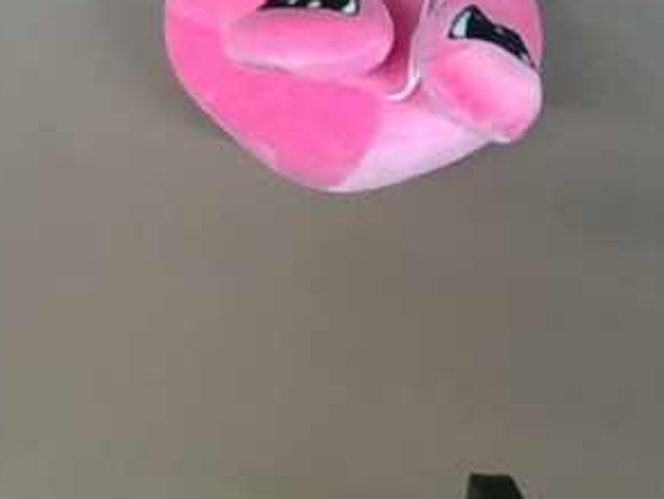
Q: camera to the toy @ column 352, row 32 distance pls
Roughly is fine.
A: Close to 0.31 m.
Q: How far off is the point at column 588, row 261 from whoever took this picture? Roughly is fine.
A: 0.56 m, roughly.
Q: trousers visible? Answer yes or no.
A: No.
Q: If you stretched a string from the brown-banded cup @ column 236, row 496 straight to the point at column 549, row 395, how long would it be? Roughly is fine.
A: There isn't a brown-banded cup in this view.
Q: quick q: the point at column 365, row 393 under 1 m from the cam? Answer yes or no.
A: Yes.
